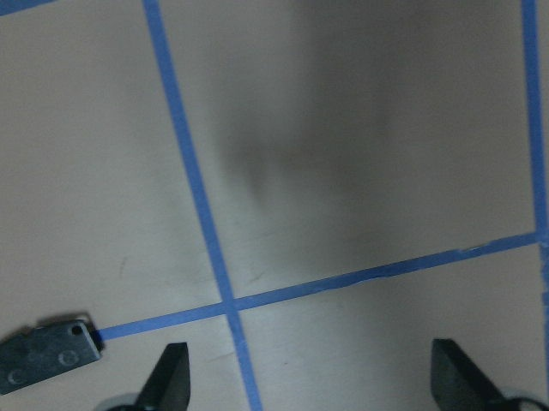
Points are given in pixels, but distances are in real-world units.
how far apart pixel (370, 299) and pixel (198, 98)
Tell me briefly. Around 7.6 inches, point to point.
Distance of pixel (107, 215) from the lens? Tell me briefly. Approximately 11.2 inches.
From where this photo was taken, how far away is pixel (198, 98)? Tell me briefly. 10.5 inches, roughly.
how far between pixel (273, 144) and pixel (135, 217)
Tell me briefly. I get 4.4 inches.
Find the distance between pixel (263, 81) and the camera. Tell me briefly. Approximately 10.5 inches.
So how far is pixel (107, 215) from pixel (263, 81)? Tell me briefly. Looks like 5.7 inches.
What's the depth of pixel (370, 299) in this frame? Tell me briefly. Roughly 12.0 inches from the viewpoint.
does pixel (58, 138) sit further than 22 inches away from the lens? No
